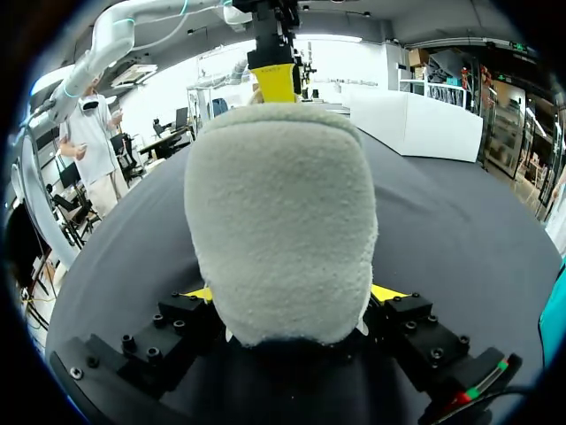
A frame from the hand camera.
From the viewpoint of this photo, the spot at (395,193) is 0.222 metres away.
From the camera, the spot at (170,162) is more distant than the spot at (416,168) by 0.178 metres.
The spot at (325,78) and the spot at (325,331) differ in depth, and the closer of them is the spot at (325,331).
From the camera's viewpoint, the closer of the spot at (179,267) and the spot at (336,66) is the spot at (179,267).
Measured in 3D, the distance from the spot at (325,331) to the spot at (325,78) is 4.128 metres.
